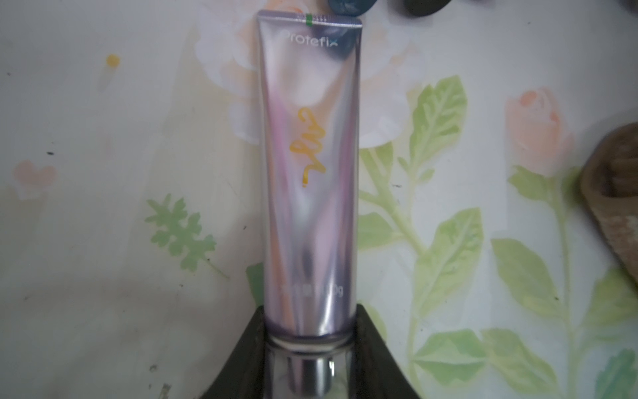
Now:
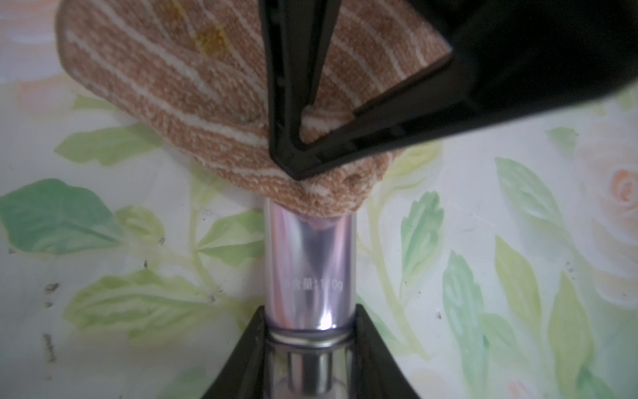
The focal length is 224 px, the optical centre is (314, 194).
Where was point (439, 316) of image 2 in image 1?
out of view
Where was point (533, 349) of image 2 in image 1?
out of view
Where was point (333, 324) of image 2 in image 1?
moved
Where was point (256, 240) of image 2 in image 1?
[466, 362]
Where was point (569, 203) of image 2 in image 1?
out of view
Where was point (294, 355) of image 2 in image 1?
moved
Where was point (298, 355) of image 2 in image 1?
moved
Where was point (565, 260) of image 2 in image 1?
out of view
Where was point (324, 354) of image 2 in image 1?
moved
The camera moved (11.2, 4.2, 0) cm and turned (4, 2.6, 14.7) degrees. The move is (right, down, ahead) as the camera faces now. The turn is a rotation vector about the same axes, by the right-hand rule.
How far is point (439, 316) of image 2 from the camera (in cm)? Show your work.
In image 1: out of view, so can't triangulate
Depth ≈ 10.8 cm
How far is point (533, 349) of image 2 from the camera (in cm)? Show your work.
In image 1: out of view, so can't triangulate
Depth ≈ 11.1 cm
